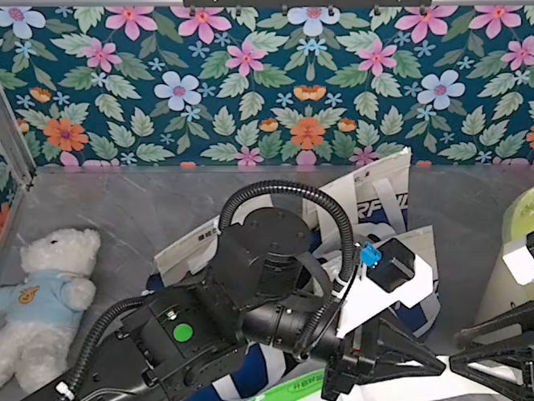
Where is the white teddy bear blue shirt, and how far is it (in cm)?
(27, 341), 91.5 cm
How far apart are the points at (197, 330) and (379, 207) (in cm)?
54.1
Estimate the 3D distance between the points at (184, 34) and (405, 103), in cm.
44.0
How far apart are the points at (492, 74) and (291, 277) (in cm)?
80.1
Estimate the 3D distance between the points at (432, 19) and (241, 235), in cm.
72.0
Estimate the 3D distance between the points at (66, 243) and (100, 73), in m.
0.329
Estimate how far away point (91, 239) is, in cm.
99.8
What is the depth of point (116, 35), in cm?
102.8
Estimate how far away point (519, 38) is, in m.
1.040
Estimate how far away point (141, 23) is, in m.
1.012
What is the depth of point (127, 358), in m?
0.455
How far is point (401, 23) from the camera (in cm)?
101.5
